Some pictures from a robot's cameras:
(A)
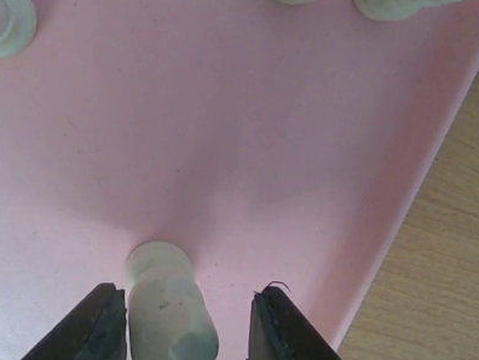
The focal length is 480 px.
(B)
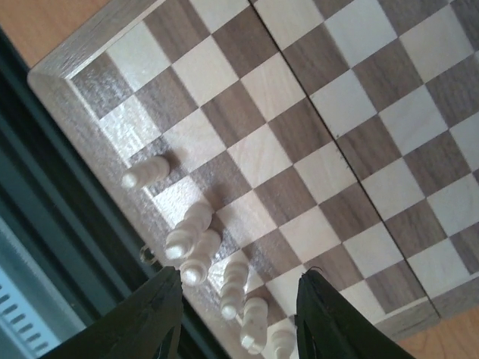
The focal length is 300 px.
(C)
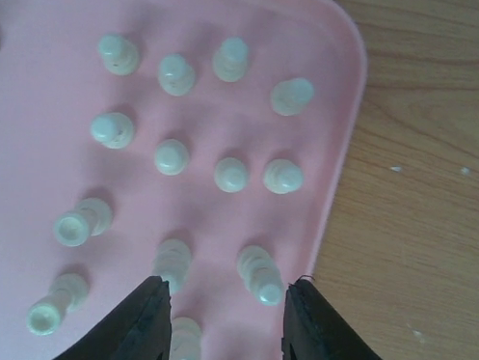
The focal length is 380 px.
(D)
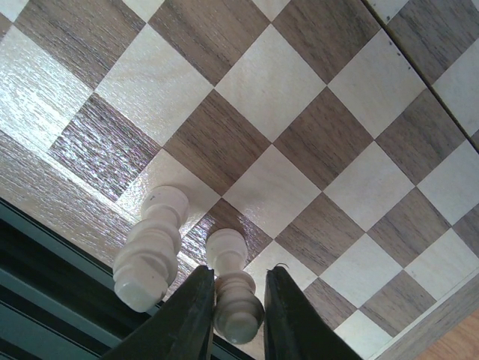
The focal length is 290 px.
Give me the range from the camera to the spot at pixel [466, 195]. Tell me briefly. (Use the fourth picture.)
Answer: The depth is 13.2 centimeters.
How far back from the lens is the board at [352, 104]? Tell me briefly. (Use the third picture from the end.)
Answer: Looks like 17.5 centimeters.
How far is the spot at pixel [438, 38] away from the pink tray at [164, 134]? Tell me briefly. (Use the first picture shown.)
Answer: 7.0 centimeters or so.
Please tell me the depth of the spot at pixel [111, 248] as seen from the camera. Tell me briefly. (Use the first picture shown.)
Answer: It's 11.3 centimeters away.
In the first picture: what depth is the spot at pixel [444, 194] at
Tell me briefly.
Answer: Close to 13.6 centimeters.
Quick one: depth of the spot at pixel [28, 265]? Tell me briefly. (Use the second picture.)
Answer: Roughly 25.0 centimeters from the viewpoint.
